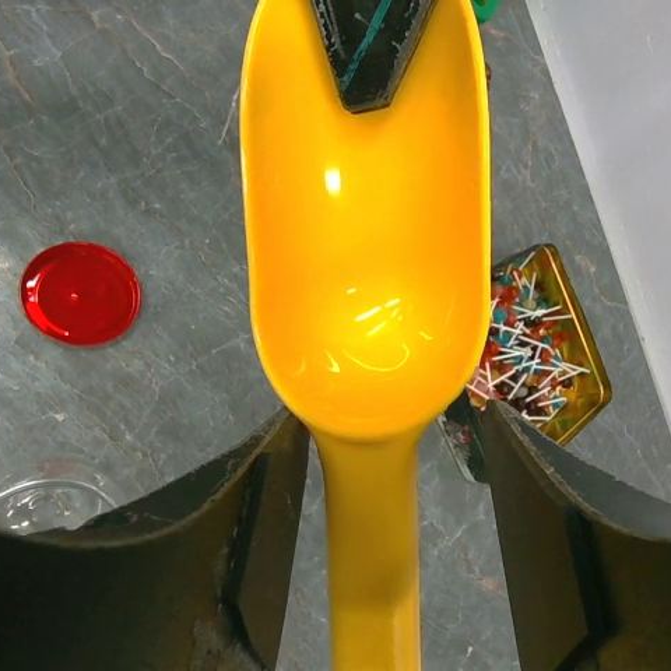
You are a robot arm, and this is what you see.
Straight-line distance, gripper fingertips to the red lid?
28.2cm
